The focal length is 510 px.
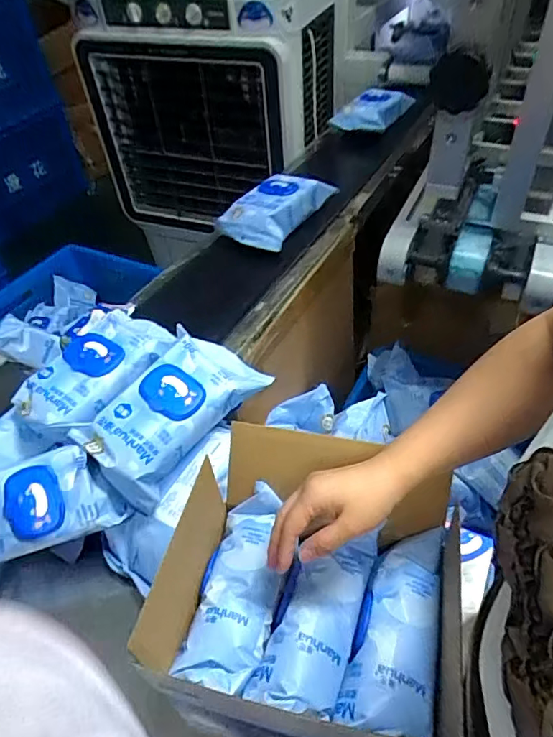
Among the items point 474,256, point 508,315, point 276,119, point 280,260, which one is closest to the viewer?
point 474,256

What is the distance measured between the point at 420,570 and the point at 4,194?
2655mm

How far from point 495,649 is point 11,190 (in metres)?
2.740

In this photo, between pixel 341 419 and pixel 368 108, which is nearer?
pixel 341 419

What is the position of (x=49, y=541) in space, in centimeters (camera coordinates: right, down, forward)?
(-26.3, 20.2, 59.7)

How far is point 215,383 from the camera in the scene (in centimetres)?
66.7

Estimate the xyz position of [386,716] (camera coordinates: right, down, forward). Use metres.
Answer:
(0.091, 0.289, 0.426)

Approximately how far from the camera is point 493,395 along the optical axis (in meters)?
0.436

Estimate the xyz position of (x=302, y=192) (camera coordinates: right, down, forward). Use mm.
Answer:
(52, -348, 1013)

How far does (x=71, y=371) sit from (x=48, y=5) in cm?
213.2

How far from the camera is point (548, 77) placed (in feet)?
2.095

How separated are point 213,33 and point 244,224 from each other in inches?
24.69

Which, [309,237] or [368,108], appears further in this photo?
[368,108]

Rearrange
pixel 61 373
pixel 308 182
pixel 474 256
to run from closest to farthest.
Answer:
pixel 61 373 < pixel 474 256 < pixel 308 182

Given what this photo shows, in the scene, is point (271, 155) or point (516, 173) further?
point (271, 155)

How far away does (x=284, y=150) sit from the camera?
1.576 metres

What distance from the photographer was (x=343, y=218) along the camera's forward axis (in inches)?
42.51

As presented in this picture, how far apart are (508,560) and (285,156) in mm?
1527

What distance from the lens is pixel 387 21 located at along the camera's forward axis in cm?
222.5

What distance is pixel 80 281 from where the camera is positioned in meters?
1.595

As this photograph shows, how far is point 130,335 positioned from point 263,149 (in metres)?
1.023

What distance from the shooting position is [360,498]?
44.6cm

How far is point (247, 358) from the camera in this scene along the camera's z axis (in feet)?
2.616
